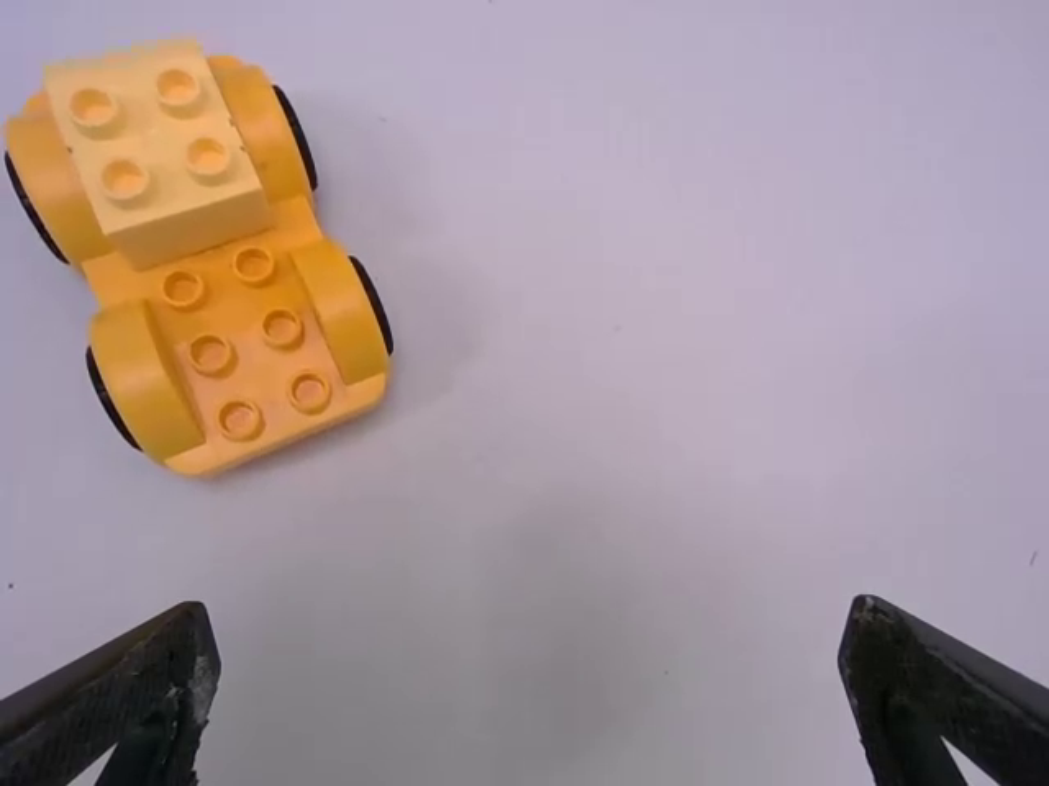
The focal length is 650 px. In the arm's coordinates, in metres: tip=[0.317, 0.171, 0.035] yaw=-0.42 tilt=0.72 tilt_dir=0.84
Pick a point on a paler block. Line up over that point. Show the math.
Paler block: at (156, 140)
Where the gripper would land: (459, 599)
Error right in the image ≈ -0.069 m
Error up in the image ≈ 0.094 m
Image right, in the arm's axes = (cos(yaw), sin(yaw)) = (cos(-0.42), sin(-0.42)) = (0.913, -0.408)
Image up, in the arm's axes = (-sin(yaw), cos(yaw)) = (0.408, 0.913)
Move = error right × image right + error up × image up = -0.069 × (0.913, -0.408) + 0.094 × (0.408, 0.913) = (-0.025, 0.114) m
Target = tip + move = (0.317, 0.171) + (-0.025, 0.114) = (0.292, 0.285) m
Length of the move = √((-0.025)² + 0.114²) = 0.117 m
Lined up before the move (within 0.02 m)? 0.117 ≥ 0.02, so no
